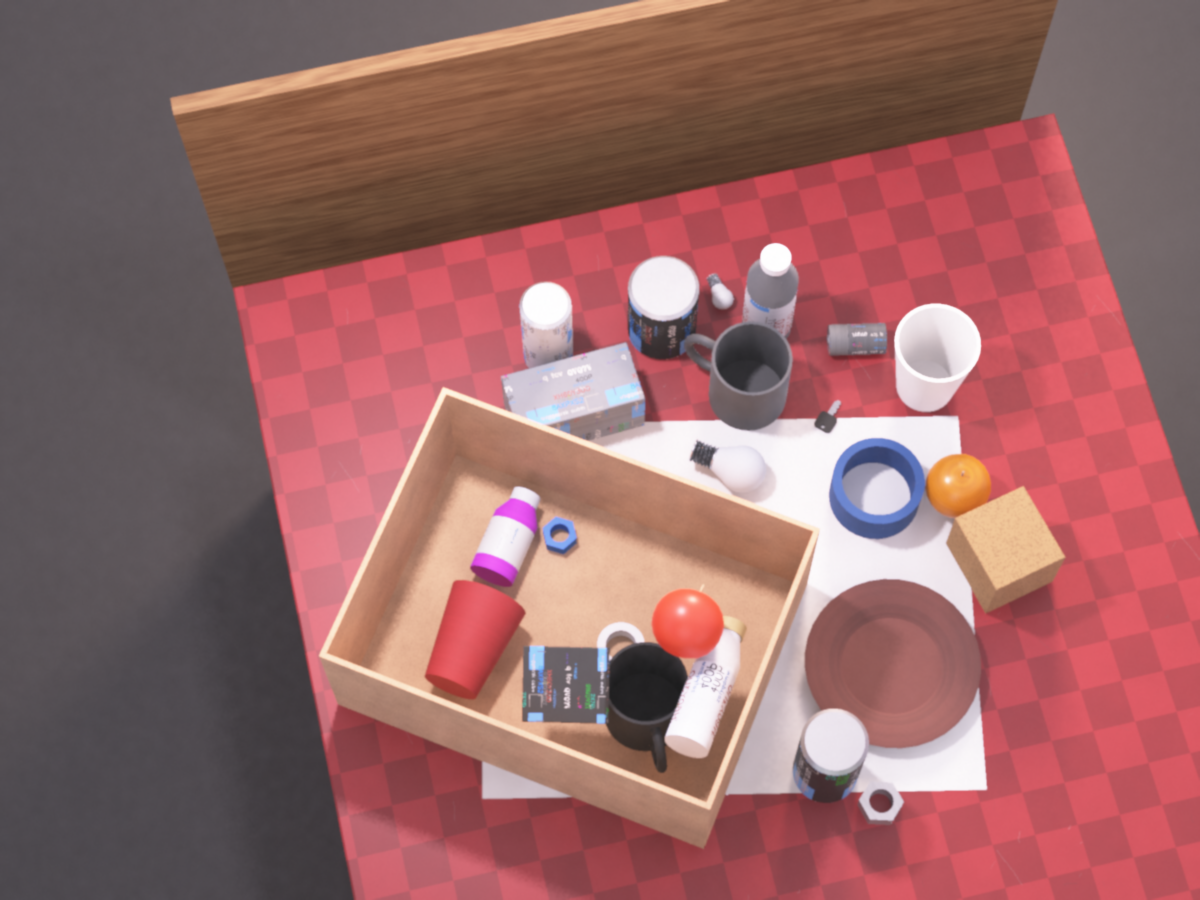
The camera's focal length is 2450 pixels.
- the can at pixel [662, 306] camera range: 2.5 metres
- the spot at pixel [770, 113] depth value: 2.8 metres
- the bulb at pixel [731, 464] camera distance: 2.5 metres
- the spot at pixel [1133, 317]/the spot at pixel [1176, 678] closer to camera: the spot at pixel [1176, 678]
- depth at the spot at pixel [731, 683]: 2.4 metres
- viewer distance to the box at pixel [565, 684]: 2.4 metres
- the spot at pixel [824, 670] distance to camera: 2.5 metres
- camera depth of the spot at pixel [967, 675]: 2.5 metres
